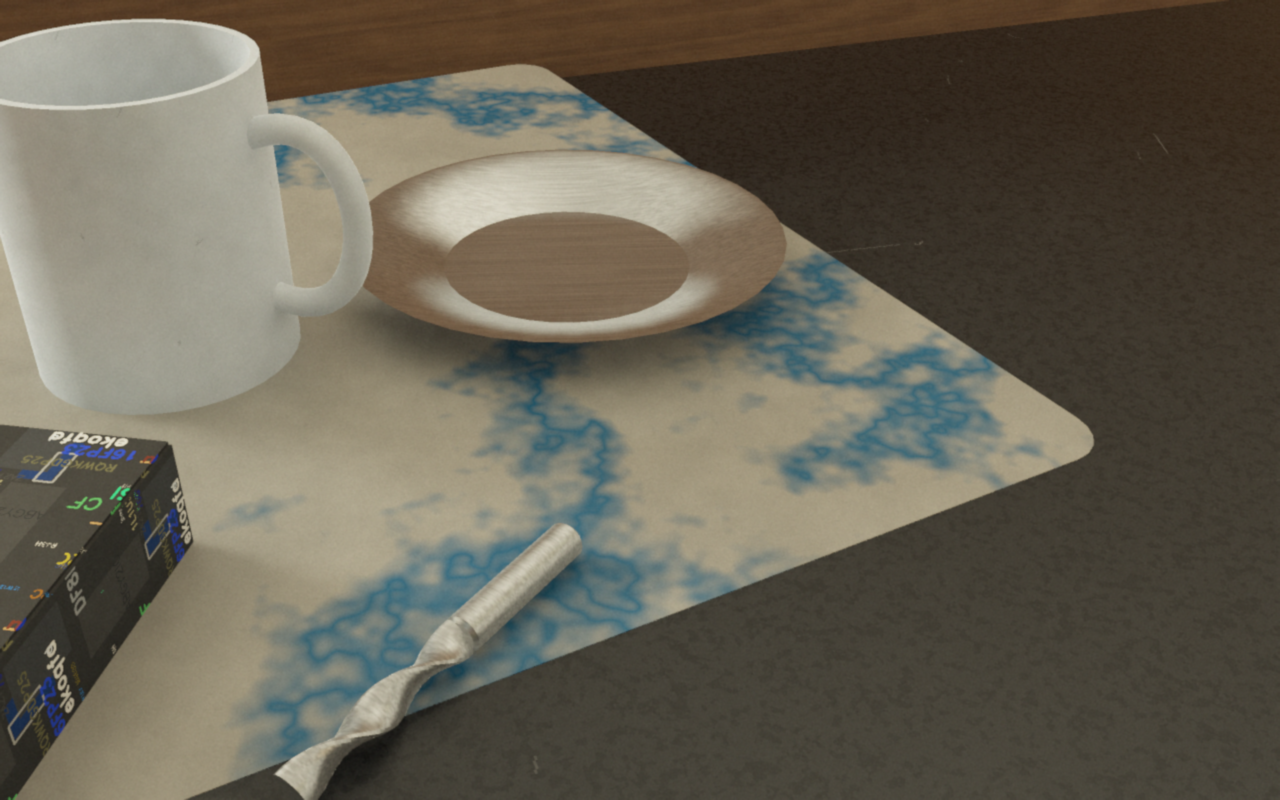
depth of the mug @ column 158, row 213 (meters) ... 0.385
farther target (the spot at column 29, row 614, the plate @ column 570, row 246) ... plate @ column 570, row 246
the spot at column 34, row 719 depth (from camera) (meters) ... 0.291
